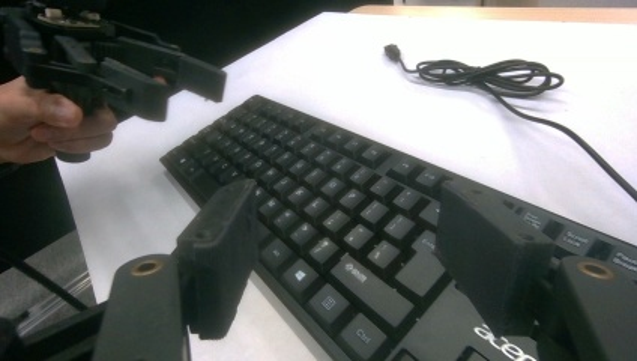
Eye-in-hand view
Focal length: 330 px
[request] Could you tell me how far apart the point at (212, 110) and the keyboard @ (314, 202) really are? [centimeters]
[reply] 26.1 cm
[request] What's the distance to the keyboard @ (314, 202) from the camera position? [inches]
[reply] 8.5 in
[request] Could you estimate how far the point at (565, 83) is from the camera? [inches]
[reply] 10.6 in
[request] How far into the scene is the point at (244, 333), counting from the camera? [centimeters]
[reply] 18.3 cm
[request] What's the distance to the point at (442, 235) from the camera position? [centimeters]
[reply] 9.5 cm
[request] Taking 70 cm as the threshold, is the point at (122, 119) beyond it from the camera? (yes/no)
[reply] no
